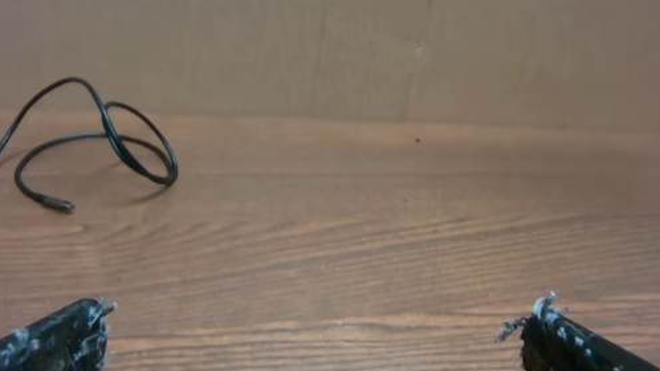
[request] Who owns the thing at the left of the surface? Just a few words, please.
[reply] Can't tell from a photo.
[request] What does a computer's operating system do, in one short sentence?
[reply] It manages the computer's hardware and lets programs run.
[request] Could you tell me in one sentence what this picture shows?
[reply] A black cable lies loosely coiled at the left of a brown wood-grain surface in front of a plain tan backdrop, with the dark, frayed-looking tips of a gripper at the bottom corners.
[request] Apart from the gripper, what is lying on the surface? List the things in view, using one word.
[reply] Cable
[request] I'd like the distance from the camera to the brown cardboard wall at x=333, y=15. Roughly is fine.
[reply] 0.58 m
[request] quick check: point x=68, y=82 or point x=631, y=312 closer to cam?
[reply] Point x=631, y=312
